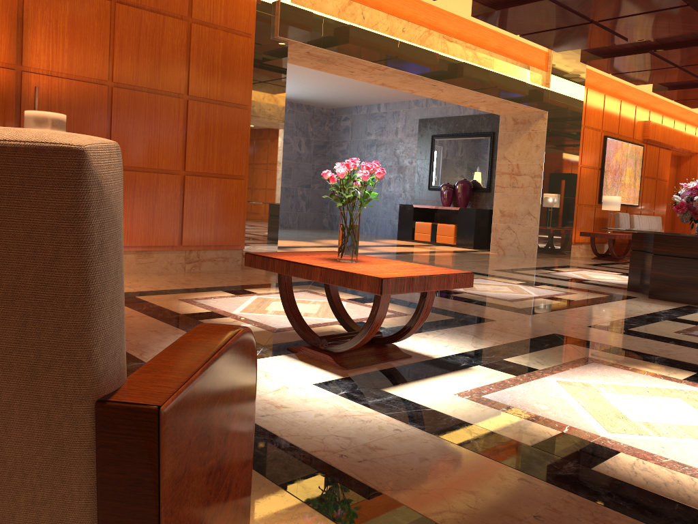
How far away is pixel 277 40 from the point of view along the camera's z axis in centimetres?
714

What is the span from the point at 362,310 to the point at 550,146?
780 cm

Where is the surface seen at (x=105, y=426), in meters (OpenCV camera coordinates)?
(-0.36, 0.28, 0.90)

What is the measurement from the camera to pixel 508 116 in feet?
38.8

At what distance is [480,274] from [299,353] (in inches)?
199

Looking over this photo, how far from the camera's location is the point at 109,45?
19.1ft

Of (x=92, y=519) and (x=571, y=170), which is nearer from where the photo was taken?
(x=92, y=519)

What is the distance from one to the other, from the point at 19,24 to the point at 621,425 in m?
5.55

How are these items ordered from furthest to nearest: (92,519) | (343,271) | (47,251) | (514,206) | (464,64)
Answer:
(514,206)
(464,64)
(343,271)
(92,519)
(47,251)

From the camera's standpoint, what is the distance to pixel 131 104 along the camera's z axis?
599cm

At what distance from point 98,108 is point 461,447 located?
4.95 metres

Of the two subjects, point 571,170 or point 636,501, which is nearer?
point 636,501

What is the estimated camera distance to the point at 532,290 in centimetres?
673

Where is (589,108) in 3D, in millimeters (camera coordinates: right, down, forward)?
(4926, -2642, 12383)

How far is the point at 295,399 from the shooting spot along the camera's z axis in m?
2.66

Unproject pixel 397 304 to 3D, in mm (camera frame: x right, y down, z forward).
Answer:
(422, 586, 5299)

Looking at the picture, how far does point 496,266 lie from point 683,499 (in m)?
7.53

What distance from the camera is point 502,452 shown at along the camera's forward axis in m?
2.21

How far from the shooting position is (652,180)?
14884 mm

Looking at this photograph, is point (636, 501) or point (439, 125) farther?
point (439, 125)

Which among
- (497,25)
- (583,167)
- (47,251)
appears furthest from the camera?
(583,167)

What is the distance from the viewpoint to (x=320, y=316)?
4.57 meters

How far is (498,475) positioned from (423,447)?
0.30 metres
